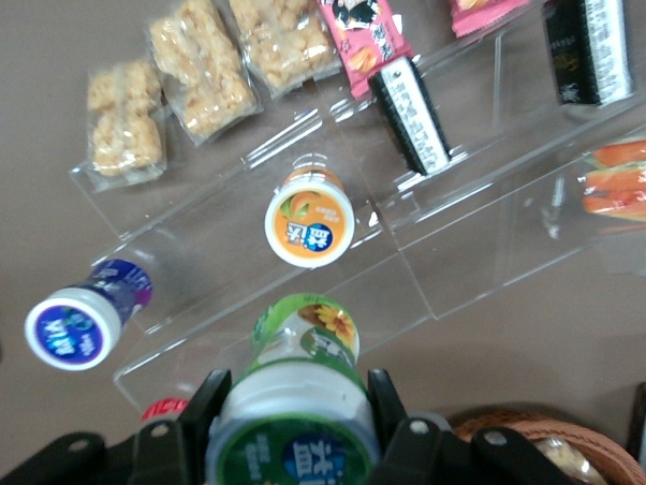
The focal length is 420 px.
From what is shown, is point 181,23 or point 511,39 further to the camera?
point 511,39

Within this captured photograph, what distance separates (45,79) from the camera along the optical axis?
1.287 ft

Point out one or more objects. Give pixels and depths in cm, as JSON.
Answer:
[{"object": "green gum", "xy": [297, 397], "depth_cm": 11.8}]

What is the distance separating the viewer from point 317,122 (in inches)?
15.64

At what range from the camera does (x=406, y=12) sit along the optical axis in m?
0.369

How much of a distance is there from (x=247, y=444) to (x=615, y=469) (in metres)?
0.519

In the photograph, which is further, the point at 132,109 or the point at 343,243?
the point at 132,109

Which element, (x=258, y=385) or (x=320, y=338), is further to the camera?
(x=320, y=338)

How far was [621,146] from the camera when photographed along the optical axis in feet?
0.778

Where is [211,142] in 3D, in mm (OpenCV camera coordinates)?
(-108, -98, 405)

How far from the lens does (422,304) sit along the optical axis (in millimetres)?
451

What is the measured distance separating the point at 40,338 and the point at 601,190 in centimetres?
37.4

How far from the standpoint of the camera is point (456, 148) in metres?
0.403

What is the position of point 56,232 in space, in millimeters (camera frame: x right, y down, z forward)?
(-280, -11, 434)

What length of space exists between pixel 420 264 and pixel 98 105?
1.123ft

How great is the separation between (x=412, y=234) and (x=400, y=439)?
34.2 cm

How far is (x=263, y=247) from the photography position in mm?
435

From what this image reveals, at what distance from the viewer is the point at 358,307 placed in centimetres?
45.3
